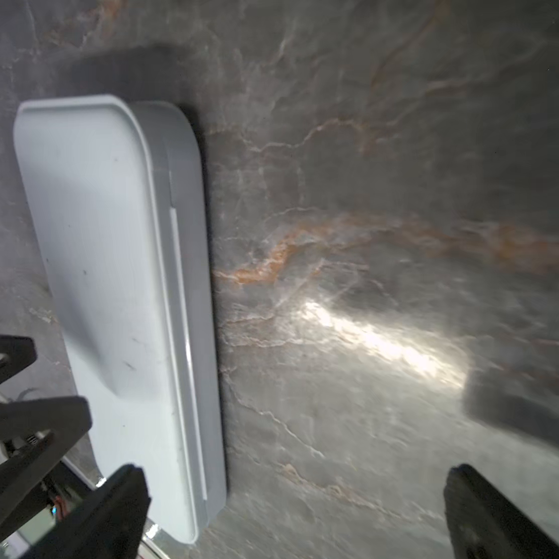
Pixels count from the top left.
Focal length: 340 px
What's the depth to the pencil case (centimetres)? Approximately 12.7 cm
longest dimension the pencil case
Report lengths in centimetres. Approximately 18.1 cm
